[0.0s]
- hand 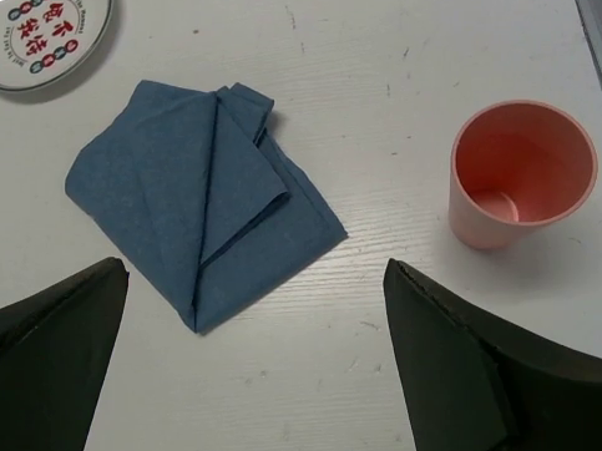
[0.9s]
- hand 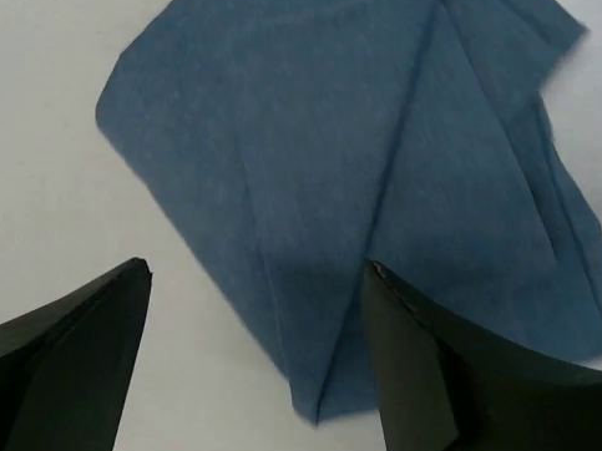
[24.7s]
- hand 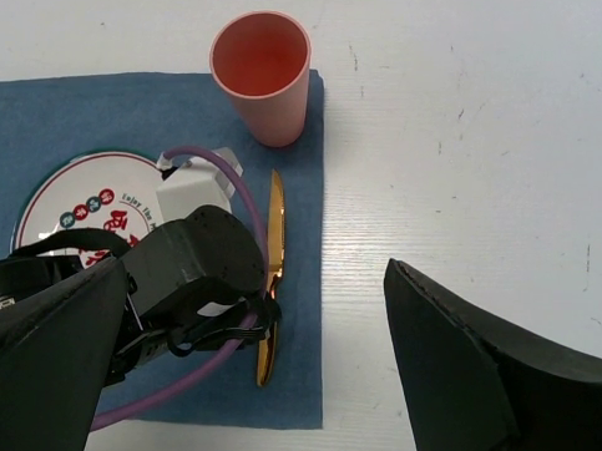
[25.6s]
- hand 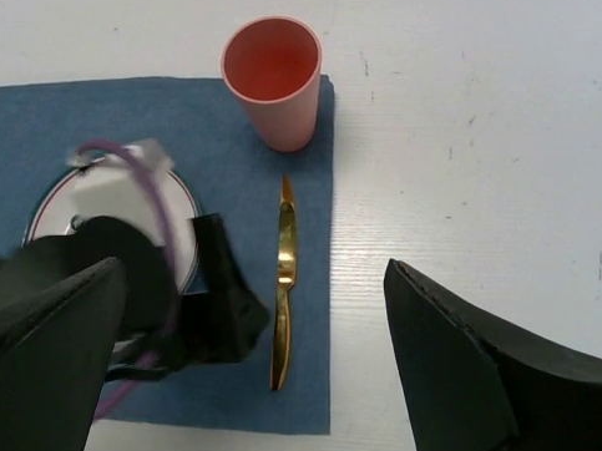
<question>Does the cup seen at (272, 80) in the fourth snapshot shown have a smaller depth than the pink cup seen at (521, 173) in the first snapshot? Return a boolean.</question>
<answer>false</answer>
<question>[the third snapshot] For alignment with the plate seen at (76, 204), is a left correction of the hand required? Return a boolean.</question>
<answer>true</answer>
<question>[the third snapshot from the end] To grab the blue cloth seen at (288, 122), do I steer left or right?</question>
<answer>right</answer>
